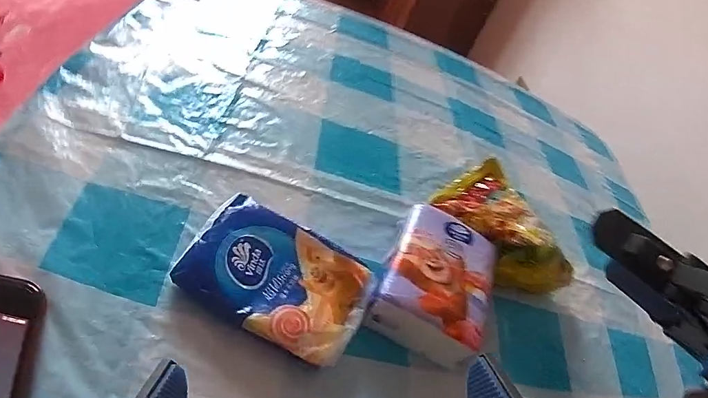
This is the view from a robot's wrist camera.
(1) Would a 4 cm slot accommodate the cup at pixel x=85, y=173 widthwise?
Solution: Can't see any cup
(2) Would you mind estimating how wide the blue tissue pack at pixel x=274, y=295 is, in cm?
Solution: 7.9
